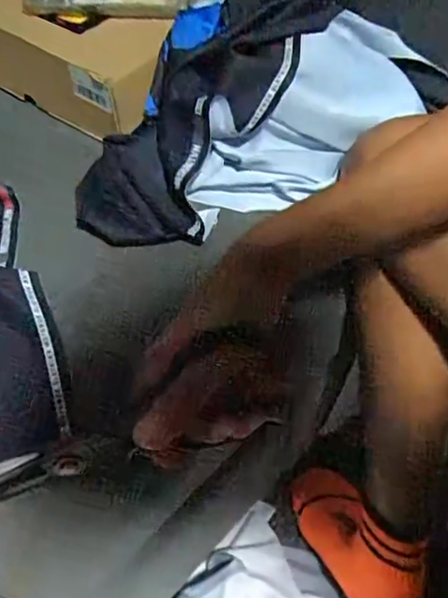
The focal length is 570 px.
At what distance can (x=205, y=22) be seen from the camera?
0.517 metres

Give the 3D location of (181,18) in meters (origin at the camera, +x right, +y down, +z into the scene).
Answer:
(-0.040, -0.261, 0.528)

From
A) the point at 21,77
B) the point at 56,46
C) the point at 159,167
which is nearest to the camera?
the point at 159,167

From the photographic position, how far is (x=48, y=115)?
0.567 meters

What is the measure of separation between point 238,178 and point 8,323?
8.12 inches

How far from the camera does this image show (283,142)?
1.515 feet

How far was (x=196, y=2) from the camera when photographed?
55.7cm

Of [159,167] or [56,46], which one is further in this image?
[56,46]

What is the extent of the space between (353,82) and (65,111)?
0.879ft

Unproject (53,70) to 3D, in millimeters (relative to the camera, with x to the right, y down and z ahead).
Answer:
(-156, -209, 519)

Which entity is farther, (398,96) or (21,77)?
(21,77)

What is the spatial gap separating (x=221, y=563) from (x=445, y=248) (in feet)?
1.411

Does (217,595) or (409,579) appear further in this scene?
(217,595)

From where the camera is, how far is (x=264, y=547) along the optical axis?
0.676 meters

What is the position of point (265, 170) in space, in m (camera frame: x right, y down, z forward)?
(0.033, -0.102, 0.453)

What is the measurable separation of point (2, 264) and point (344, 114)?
0.972 ft

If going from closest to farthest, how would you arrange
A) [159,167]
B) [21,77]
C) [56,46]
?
[159,167]
[56,46]
[21,77]

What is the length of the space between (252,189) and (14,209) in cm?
19.8

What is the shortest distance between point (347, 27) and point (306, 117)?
9.0cm

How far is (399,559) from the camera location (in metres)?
0.526

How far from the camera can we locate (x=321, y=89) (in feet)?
1.509

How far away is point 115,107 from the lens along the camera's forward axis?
1.565ft

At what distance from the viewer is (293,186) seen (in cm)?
45.8
